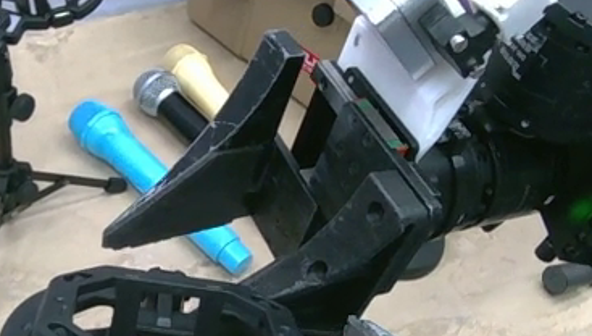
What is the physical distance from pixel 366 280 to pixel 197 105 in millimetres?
520

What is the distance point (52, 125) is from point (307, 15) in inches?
11.38

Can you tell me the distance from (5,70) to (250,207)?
0.872ft

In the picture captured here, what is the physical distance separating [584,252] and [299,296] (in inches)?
6.21

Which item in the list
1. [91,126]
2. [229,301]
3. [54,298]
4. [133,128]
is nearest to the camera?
[54,298]

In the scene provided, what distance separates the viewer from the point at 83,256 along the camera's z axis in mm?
598

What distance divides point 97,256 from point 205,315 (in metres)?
0.400

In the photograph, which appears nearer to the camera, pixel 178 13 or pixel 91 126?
pixel 91 126

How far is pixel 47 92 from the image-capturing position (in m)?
0.737

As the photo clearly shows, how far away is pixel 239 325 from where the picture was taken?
23.4cm

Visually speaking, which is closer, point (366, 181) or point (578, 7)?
point (366, 181)

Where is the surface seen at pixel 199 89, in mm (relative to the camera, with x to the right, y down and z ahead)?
(-106, -84, 750)

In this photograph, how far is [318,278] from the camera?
259 mm

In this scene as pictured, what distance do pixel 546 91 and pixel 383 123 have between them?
0.073 metres

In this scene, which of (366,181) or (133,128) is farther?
(133,128)

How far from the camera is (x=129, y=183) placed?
0.665 metres

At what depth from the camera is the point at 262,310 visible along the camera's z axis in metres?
0.224

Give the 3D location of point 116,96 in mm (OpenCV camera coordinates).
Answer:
(-201, -80, 761)

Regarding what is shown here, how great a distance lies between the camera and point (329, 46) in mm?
739

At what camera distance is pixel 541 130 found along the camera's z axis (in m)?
0.304

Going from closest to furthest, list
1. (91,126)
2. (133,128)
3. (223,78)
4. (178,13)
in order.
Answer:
(91,126) < (133,128) < (223,78) < (178,13)

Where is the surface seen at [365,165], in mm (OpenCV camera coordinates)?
(25, -1, 270)

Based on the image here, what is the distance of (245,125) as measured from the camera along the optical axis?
11.56 inches
